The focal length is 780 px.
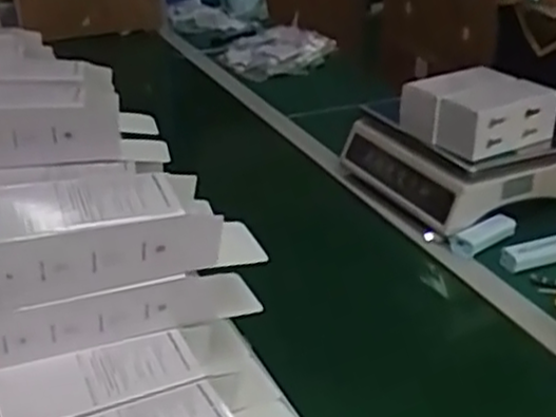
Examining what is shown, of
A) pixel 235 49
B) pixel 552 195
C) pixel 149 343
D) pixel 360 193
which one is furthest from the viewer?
pixel 235 49

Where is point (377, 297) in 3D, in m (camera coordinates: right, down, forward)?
(0.161, 0.144, 1.273)

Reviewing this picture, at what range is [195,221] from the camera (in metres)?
0.628

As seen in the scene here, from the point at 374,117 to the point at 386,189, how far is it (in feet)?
0.400

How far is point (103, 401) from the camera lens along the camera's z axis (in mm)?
616

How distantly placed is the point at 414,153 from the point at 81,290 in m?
0.691

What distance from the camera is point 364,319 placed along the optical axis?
50.67 inches

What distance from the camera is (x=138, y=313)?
66.7cm

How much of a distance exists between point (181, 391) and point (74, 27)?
1692mm

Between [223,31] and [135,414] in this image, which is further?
[223,31]

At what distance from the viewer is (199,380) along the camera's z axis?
640mm

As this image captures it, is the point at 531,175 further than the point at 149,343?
Yes

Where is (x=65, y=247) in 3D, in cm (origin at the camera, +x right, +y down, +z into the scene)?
(-15.7, 2.9, 58.0)

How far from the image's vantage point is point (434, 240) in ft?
3.681

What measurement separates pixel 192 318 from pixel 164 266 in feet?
0.262

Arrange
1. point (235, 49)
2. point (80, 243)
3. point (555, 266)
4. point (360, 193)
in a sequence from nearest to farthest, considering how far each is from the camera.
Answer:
point (80, 243), point (555, 266), point (360, 193), point (235, 49)

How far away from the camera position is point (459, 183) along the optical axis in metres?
1.079

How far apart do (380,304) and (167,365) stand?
666 millimetres

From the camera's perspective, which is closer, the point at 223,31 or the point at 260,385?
the point at 260,385

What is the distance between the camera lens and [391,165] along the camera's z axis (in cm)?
119.5

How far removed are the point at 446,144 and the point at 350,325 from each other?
0.351 metres

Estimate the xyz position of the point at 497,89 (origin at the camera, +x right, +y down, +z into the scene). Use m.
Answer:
(0.327, -0.177, 1.170)

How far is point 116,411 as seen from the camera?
60.2cm
